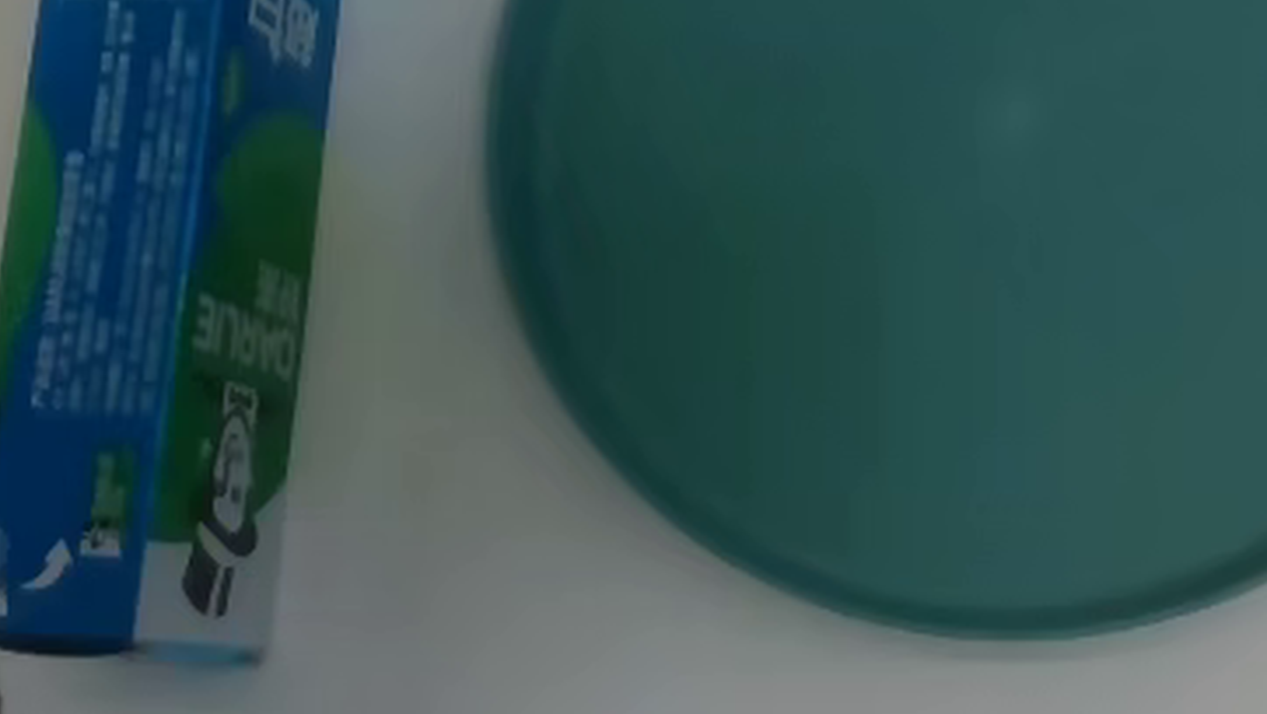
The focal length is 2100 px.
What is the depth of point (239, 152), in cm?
45.5
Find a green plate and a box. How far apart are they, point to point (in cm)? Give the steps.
Green plate: at (1027, 152), depth: about 45.2 cm
Box: at (131, 439), depth: about 42.7 cm
Difference in the image plane: about 19.4 cm
Depth difference = 45.2 - 42.7 = 2.5 cm
Total distance = sqrt(difference in the image plane^2 + depth difference^2) = sqrt(19.4^2 + 2.5^2) = 19.6 cm
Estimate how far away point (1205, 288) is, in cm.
43.6
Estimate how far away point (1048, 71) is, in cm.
45.6
